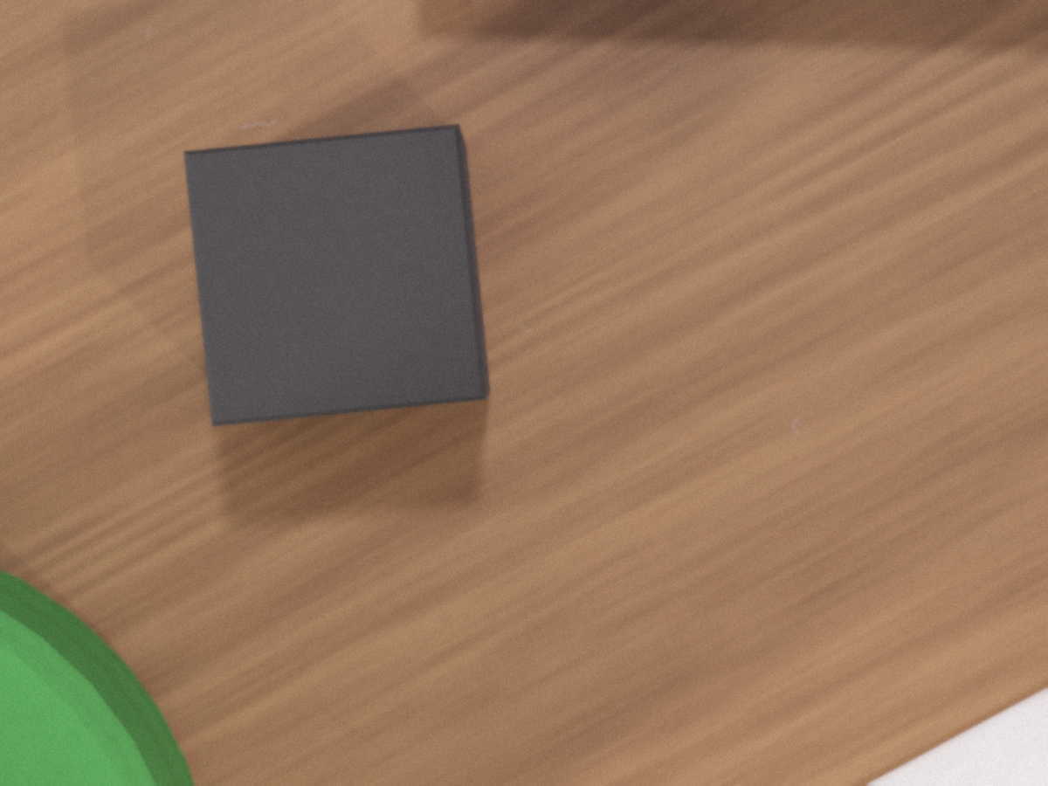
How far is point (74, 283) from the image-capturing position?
1.267ft

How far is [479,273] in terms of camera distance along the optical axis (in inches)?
15.20

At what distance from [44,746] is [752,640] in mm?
125

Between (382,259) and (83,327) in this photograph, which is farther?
(83,327)

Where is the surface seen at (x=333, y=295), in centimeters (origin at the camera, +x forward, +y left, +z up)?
(34.2, 3.0, 1.5)

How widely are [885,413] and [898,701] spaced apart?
0.170ft

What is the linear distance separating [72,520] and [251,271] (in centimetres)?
7.3

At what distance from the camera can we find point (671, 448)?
387 mm

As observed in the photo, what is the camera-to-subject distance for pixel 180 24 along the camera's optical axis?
384mm

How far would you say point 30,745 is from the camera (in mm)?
354

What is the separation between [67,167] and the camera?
385 millimetres

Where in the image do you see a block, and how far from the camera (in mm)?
(337, 274), 342 mm

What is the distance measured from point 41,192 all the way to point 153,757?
102 millimetres

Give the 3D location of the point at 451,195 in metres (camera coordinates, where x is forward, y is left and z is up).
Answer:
(0.342, 0.011, 0.031)

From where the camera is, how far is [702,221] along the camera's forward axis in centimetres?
38.6

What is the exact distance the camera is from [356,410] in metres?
0.344

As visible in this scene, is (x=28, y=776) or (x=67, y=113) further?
(x=67, y=113)
